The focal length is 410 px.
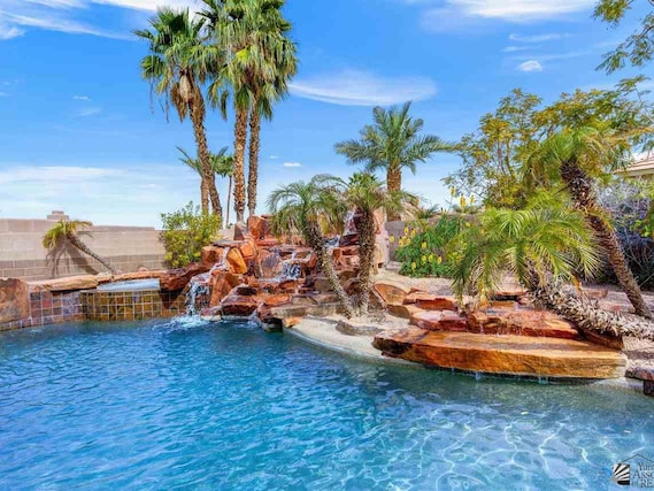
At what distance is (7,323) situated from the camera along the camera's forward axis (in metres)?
11.4

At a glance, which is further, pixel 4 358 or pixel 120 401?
pixel 4 358

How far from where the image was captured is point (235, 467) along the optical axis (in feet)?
13.9

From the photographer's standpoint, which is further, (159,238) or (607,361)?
(159,238)

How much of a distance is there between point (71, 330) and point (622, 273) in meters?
13.1

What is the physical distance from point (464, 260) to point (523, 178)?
3233 mm

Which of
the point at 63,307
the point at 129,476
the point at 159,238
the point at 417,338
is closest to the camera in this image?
the point at 129,476

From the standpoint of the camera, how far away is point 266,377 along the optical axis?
677 centimetres

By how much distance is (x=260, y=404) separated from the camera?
226 inches

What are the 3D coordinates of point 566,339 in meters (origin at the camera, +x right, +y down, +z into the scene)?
(3.86, 1.52, 6.62)

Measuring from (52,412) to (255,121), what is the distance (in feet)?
56.7

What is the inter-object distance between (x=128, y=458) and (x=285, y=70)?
20.0 metres

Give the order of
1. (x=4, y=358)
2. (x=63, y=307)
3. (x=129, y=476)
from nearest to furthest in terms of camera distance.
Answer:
(x=129, y=476), (x=4, y=358), (x=63, y=307)

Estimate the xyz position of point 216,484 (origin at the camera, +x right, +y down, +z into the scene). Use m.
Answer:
(-1.06, 2.30, 3.97)

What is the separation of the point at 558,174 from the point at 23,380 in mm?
10111

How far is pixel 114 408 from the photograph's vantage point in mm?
5751

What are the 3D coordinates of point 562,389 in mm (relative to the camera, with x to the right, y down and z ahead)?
(3326, 2028, 5785)

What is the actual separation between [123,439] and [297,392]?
231 centimetres

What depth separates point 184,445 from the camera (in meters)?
4.69

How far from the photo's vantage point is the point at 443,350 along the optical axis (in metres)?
6.58

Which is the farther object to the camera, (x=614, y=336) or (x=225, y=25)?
(x=225, y=25)

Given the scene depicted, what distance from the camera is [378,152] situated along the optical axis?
75.4 ft

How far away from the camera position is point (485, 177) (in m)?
16.9
